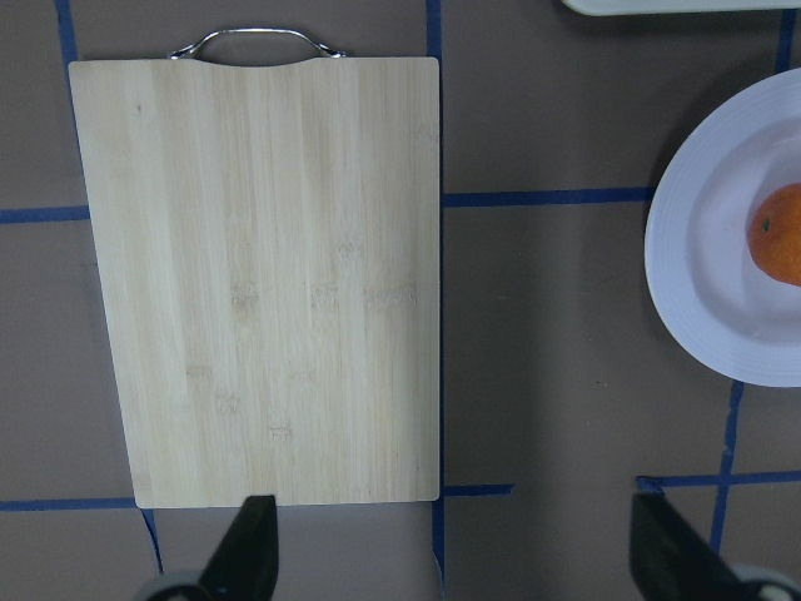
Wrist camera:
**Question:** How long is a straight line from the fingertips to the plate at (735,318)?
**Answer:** 35.6 cm

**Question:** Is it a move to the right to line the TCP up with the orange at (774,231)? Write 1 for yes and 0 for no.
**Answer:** 1

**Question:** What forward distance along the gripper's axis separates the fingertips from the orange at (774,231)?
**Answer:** 25.7 cm

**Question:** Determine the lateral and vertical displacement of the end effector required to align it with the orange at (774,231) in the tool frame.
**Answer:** right 24.4 cm, up 7.9 cm

